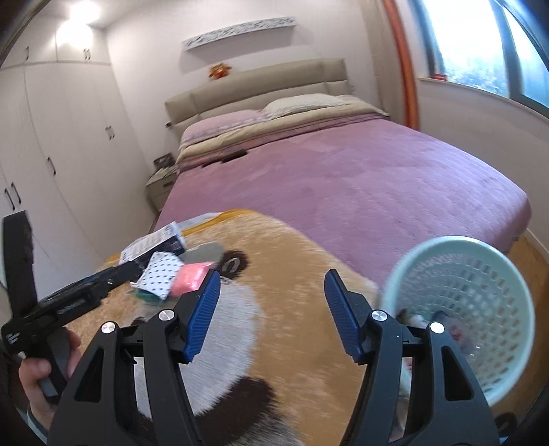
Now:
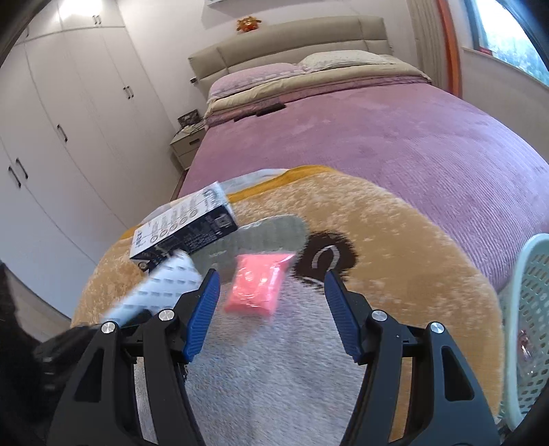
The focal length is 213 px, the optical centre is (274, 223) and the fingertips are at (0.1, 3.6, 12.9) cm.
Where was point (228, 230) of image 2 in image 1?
[179, 251]
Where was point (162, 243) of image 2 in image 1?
[139, 258]
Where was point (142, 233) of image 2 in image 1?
[126, 253]
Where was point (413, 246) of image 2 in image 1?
[285, 255]
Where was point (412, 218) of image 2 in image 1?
[291, 238]
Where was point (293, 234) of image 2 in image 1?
[214, 252]
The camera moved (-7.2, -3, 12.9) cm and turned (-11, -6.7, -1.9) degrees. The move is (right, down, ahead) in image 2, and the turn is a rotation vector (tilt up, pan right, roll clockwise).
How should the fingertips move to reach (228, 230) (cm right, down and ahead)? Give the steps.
Same point in image 1: (179, 251)
Lens distortion: too large to triangulate
Depth ≈ 22.5 cm
Right of the camera = (x - centre x) × depth / focal length = (228 - 274) × 22.5 / 213 = -4.9 cm
Down from the camera = (y - centre y) × depth / focal length = (230 - 223) × 22.5 / 213 = 0.7 cm
From the fingertips = (right, down, depth) - fingertips = (-4.9, 0.7, 22.5) - (0.1, 3.6, 12.9) = (-5.0, -2.9, 9.6) cm
Between the fingers? no
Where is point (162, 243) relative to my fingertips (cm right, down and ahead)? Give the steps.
Same point in image 1: (139, 258)
Lens distortion: too large to triangulate
Depth ≈ 20.4 cm
Right of the camera ≈ -12.1 cm
Down from the camera ≈ 2.2 cm
From the fingertips = (right, down, depth) - fingertips = (-12.1, 2.2, 20.4) - (0.1, 3.6, 12.9) = (-12.2, -1.4, 7.5) cm
Between the fingers? no
